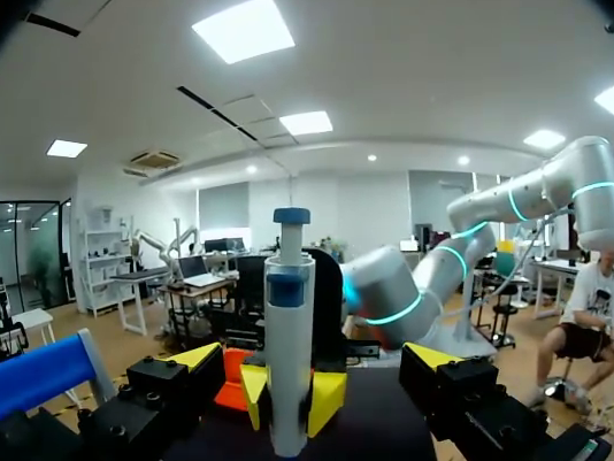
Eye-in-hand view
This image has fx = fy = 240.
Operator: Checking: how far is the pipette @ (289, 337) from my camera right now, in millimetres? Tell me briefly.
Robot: Along the camera's viewing axis, the pipette @ (289, 337) is 105 millimetres out.
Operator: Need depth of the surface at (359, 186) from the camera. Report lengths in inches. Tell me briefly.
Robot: The surface at (359, 186) sits 204.5 inches from the camera.
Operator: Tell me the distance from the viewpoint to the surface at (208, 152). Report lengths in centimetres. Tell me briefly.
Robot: The surface at (208, 152) is at a depth of 379.6 centimetres.
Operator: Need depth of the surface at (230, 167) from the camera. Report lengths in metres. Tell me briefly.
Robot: The surface at (230, 167) has a depth from the camera of 4.450 metres.
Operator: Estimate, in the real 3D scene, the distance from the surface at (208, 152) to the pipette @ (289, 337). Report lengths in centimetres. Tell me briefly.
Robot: The distance of the surface at (208, 152) from the pipette @ (289, 337) is about 428.7 centimetres.
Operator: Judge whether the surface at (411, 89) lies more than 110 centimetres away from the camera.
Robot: Yes
